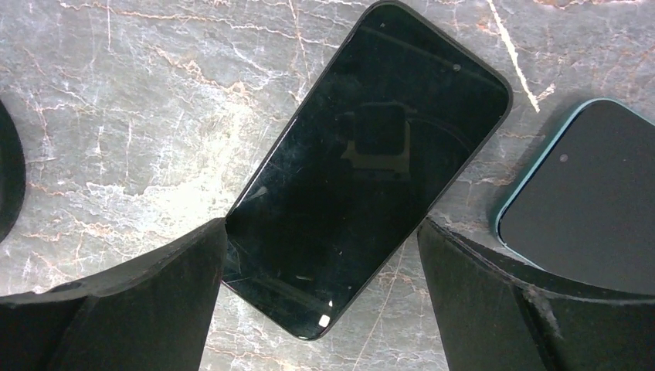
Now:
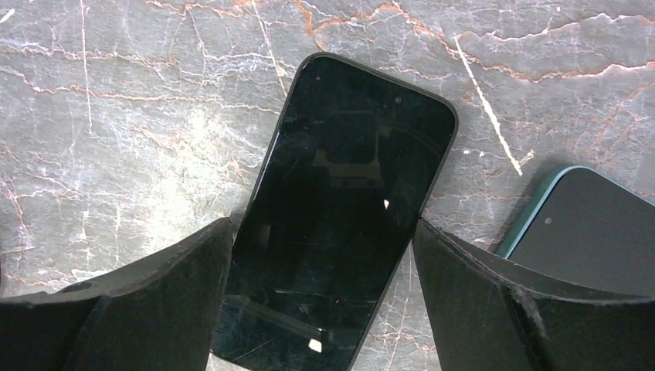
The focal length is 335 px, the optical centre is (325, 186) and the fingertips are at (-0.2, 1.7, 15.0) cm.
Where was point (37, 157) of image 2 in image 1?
[61, 71]
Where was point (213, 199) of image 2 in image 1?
[218, 120]
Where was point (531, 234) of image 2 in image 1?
[543, 172]
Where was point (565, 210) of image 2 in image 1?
[584, 147]
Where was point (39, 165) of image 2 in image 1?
[63, 79]
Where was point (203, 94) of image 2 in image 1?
[214, 14]
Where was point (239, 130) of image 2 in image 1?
[246, 51]
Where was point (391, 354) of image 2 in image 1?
[387, 295]
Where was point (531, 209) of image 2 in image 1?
[545, 145]
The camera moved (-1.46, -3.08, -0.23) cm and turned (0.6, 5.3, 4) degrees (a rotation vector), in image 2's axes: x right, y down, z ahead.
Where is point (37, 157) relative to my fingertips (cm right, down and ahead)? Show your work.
Match in image 1: (61, 71)
Lens distortion: small
Without the rotation = (61, 71) rotated by (-0.6, -5.3, -4) degrees = (0, 87)
Shift in y = 87 - 157 = -70 px
Pixels from centre = 87 - 186 = -99 px
Depth = (focal length * move down - pixels from centre * move ahead) / shift = (335 * (-3.08) - (-99) * (-0.23)) / (-70) = (-1031.8 - 22.77) / (-70) = -1054.57 / (-70) = 15.1 cm
Right of the camera ≈ -13.2 cm
Down from the camera ≈ -1.3 cm
From the fingertips = (right, down, depth) - fingertips = (-13.2, -1.3, 15.1) - (-0.2, 1.7, 15.0) = (-13.0, -3.0, 0.1) cm
Would closing now pinch that exact spot? no
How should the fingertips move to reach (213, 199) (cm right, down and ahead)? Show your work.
Match in image 1: (218, 120)
Lens distortion: small
Without the rotation = (218, 120) rotated by (-0.6, -5.3, -4) degrees = (179, 130)
Shift in y = 130 - 199 = -69 px
Pixels from centre = 130 - 186 = -56 px
Depth = (focal length * move down - pixels from centre * move ahead) / shift = (335 * (-3.08) - (-56) * (-0.23)) / (-69) = (-1031.8 - 12.88) / (-69) = -1044.68 / (-69) = 15.1 cm
Right of the camera = (x - centre x) * depth / focal length = (213 - 325) * 15.1 / 335 = -5.0 cm
Down from the camera = (y - centre y) * depth / focal length = (199 - 186) * 15.1 / 335 = 0.6 cm
From the fingertips = (right, down, depth) - fingertips = (-5.0, 0.6, 15.1) - (-0.2, 1.7, 15.0) = (-4.8, -1.1, 0.1) cm
Would closing now pinch that exact spot? maybe
